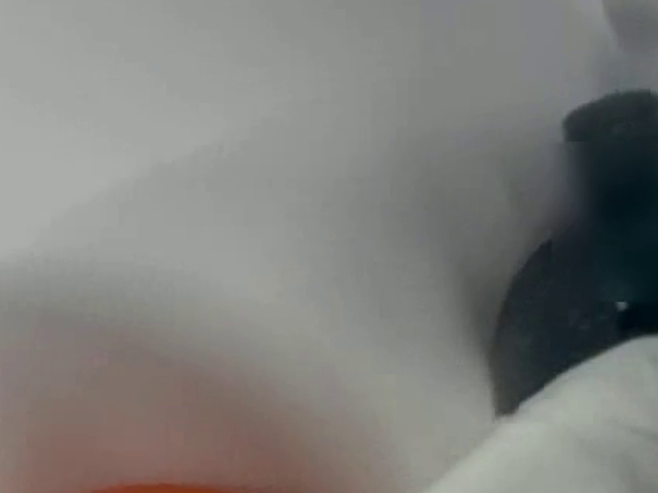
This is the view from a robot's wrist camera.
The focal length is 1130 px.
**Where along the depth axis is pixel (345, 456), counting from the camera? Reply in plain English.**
Seen from the camera, pixel (345, 456) lies at a depth of 34.6 centimeters.

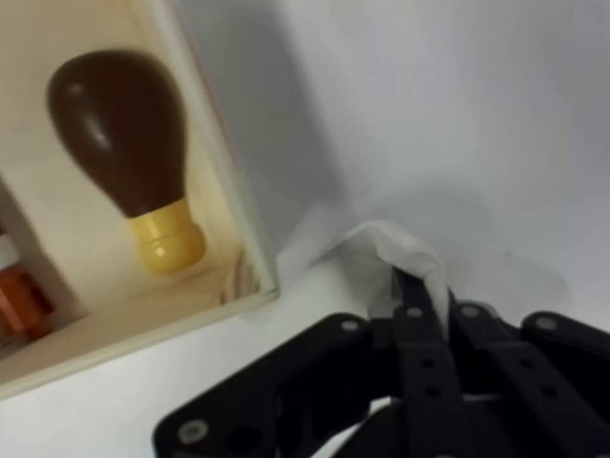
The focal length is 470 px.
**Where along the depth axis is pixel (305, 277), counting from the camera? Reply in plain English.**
Seen from the camera, pixel (305, 277) lies at a depth of 20.1 centimeters.

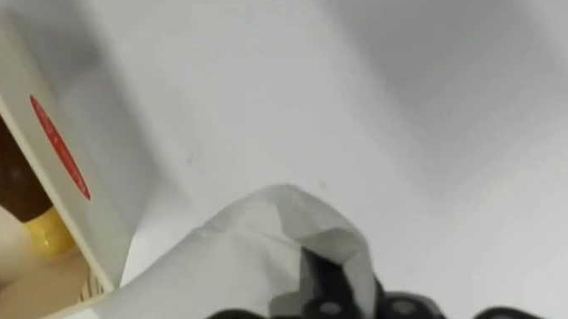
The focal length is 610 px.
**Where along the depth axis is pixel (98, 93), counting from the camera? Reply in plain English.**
Seen from the camera, pixel (98, 93) lies at a depth of 30.6 centimeters.

